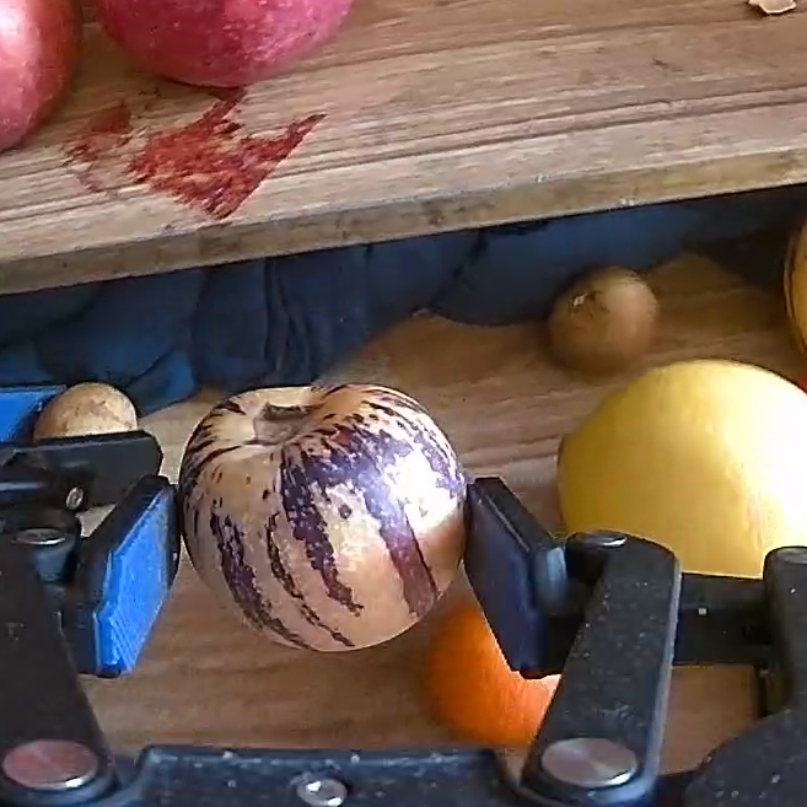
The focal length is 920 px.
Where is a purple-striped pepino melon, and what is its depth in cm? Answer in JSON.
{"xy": [321, 498], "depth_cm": 12.6}
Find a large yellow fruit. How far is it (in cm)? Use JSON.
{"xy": [703, 460], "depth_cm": 16.5}
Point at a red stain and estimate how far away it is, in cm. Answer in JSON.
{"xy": [211, 166], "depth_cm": 22.2}
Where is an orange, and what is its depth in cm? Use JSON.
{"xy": [478, 692], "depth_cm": 16.7}
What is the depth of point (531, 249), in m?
0.240
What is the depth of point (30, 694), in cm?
6.4
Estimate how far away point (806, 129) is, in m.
0.196
